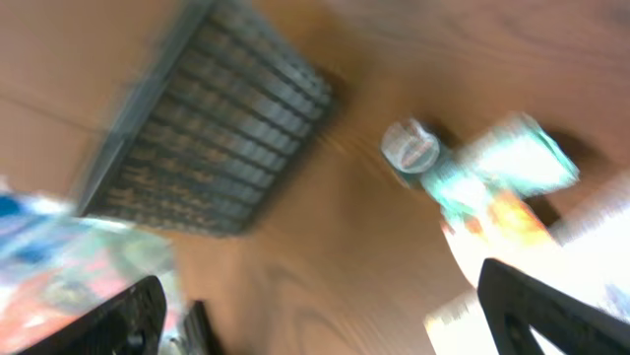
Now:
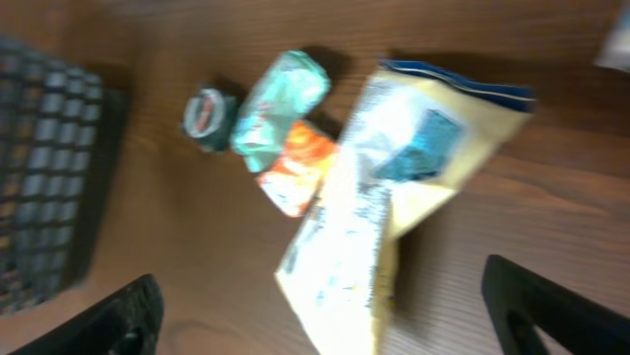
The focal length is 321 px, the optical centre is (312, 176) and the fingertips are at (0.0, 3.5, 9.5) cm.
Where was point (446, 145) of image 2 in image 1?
out of view
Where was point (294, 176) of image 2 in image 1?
[485, 239]
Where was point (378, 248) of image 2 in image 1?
out of view
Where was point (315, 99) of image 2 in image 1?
[546, 188]
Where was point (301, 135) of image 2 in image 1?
[511, 212]
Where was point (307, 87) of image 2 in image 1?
[542, 172]
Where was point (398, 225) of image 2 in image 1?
out of view
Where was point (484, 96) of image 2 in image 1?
out of view
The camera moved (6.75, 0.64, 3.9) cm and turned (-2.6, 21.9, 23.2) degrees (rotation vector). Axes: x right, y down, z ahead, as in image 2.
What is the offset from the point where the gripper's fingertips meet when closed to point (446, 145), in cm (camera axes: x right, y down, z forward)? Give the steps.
Same point in image 1: out of view, so can't triangulate
Estimated depth ≈ 17.0 cm
Right of the camera = (x - centre x) * depth / focal length = (446 - 312) * 17.0 / 321 = 7.1 cm
Down from the camera = (y - centre y) * depth / focal length = (145 - 176) * 17.0 / 321 = -1.6 cm
Offset = (right, down, depth) - fingertips = (7.1, -1.6, 17.0) - (0.0, 3.5, 9.5) = (7.1, -5.1, 7.5) cm
Between the fingers? no
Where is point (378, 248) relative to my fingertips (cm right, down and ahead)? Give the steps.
Same point in image 1: out of view, so can't triangulate
Estimated depth ≈ 16.9 cm
Right of the camera = (x - centre x) * depth / focal length = (378 - 312) * 16.9 / 321 = 3.5 cm
Down from the camera = (y - centre y) * depth / focal length = (248 - 176) * 16.9 / 321 = 3.8 cm
Offset = (right, down, depth) - fingertips = (3.5, 3.8, 16.9) - (0.0, 3.5, 9.5) = (3.5, 0.3, 7.4) cm
Between the fingers? no
